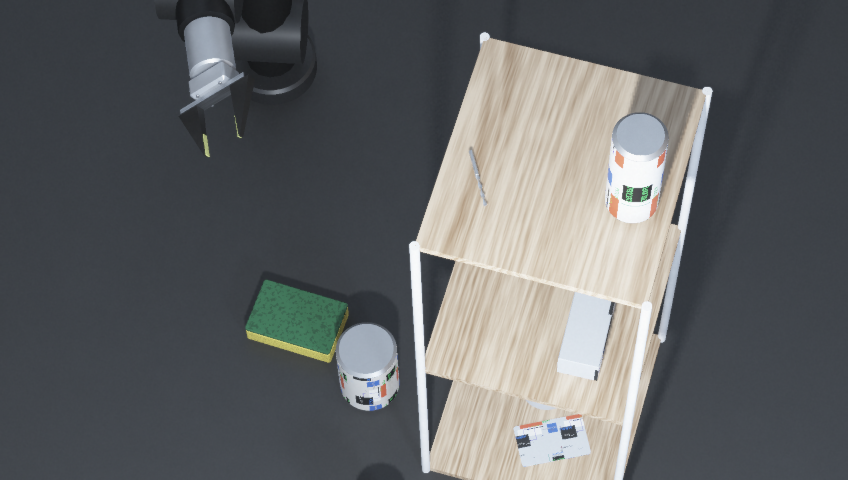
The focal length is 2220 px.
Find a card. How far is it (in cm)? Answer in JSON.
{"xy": [552, 440], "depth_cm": 272.9}
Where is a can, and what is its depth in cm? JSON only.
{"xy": [636, 167], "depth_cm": 208.0}
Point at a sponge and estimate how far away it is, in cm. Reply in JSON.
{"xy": [297, 320], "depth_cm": 278.6}
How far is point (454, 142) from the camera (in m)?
2.231
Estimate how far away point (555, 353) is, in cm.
245.4
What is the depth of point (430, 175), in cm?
291.0
